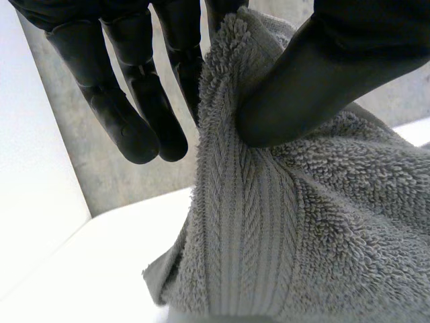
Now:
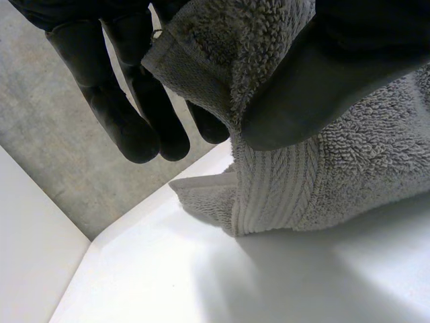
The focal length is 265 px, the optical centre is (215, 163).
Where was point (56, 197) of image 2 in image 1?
[78, 167]
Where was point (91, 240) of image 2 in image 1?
[92, 216]
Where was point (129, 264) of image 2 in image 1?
[115, 255]
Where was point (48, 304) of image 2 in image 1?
[33, 262]
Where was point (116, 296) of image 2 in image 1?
[92, 281]
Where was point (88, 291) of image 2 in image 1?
[71, 264]
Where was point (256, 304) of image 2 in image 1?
out of view
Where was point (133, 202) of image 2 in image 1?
[142, 197]
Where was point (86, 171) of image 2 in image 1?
[112, 153]
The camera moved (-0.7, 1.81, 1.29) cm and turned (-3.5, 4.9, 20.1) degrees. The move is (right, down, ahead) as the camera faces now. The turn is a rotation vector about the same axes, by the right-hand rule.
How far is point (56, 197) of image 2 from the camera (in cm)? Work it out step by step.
In image 1: (78, 167)
Lens distortion: small
Corrected for the turn = (78, 167) rotated by (3.5, -4.9, -20.1) degrees = (57, 204)
Parallax in y = 204 - 197 = 7 px, too small to triangulate
Estimated depth: about 63.0 cm
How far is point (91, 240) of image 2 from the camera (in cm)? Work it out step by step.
In image 1: (92, 216)
Lens distortion: small
Corrected for the turn = (92, 216) rotated by (3.5, -4.9, -20.1) degrees = (90, 245)
Parallax in y = 245 - 240 = 5 px, too small to triangulate
Estimated depth: about 66.7 cm
